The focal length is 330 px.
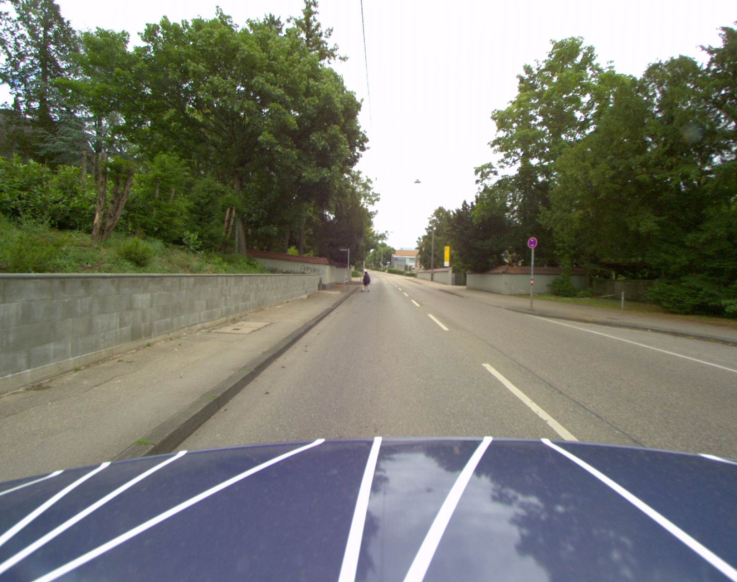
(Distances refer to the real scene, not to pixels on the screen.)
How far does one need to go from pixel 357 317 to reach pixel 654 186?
500 inches

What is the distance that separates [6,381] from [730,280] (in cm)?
1854

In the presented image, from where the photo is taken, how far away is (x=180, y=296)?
21.6ft

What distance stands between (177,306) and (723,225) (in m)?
16.3

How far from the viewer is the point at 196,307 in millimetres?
7131

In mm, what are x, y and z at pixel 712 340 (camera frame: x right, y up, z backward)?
(8628, -1236, -7930)

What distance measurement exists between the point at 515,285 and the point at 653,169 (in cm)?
1150

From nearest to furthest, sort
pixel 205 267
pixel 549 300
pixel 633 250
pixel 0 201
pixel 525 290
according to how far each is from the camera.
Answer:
pixel 0 201, pixel 205 267, pixel 633 250, pixel 549 300, pixel 525 290

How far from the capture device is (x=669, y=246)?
1248 cm

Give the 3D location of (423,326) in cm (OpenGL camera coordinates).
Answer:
(159, -101, -941)

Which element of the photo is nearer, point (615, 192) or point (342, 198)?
point (615, 192)

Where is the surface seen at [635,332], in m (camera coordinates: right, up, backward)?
(7.81, -1.21, -9.31)

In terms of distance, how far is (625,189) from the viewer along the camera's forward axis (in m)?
12.1

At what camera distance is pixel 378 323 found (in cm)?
1036

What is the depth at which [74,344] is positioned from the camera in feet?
14.2

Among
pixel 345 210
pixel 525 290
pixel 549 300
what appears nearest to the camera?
pixel 549 300

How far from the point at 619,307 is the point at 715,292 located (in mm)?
4731

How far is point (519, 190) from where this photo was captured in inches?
860

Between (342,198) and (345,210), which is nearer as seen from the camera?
(342,198)

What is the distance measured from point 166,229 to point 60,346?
6638mm

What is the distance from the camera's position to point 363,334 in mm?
8568

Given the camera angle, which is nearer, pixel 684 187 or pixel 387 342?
pixel 387 342

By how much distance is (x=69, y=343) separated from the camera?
14.1 feet
